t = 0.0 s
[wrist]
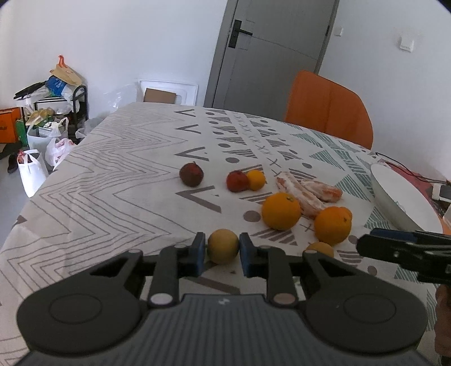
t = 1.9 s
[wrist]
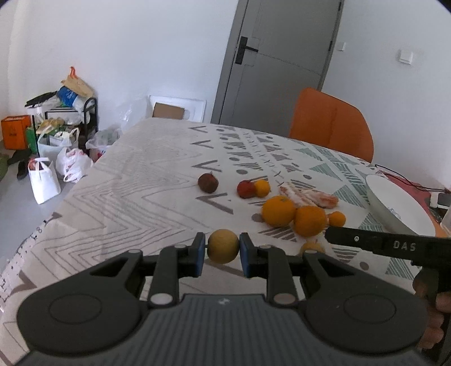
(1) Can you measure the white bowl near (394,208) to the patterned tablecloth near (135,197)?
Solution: Roughly 0.493 m in a straight line.
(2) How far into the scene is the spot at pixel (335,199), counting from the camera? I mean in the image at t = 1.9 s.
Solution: That's 0.293 m.
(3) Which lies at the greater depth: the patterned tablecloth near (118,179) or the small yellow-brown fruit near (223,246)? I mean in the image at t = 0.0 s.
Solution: Looks like the patterned tablecloth.
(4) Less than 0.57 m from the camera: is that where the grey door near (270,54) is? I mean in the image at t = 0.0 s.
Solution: no
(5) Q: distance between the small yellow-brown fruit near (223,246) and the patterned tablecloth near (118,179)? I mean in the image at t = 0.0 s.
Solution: Close to 0.137 m.
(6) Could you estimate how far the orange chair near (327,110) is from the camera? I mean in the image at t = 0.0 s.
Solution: The depth is 0.741 m.
